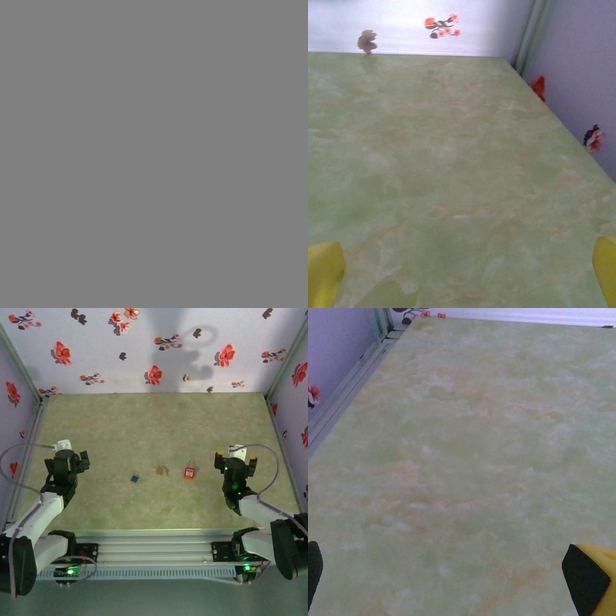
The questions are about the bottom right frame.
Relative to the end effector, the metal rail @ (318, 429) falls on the left.
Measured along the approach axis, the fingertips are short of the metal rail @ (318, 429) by 254 mm.
